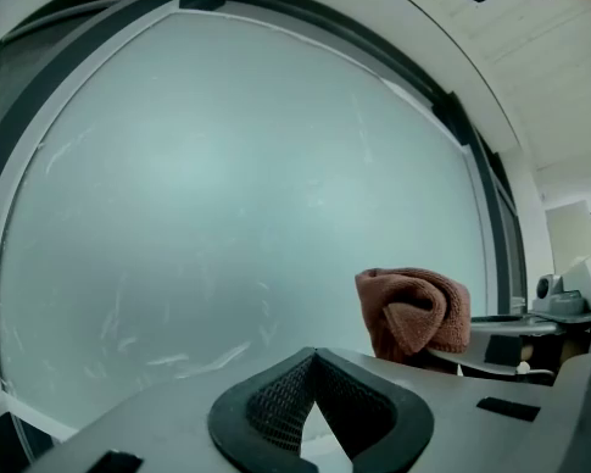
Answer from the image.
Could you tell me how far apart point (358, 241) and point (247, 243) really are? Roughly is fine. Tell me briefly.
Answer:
Around 22 cm.
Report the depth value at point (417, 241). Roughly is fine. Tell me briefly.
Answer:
Roughly 45 cm.
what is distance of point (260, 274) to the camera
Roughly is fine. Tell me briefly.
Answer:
Roughly 29 cm from the viewpoint.
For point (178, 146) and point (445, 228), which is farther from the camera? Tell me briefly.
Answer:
Probably point (445, 228).
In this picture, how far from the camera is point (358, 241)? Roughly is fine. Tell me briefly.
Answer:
Roughly 37 cm from the viewpoint.
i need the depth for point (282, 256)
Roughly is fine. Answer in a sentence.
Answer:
That's 31 cm.
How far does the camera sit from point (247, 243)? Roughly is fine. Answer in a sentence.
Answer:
It's 29 cm away.
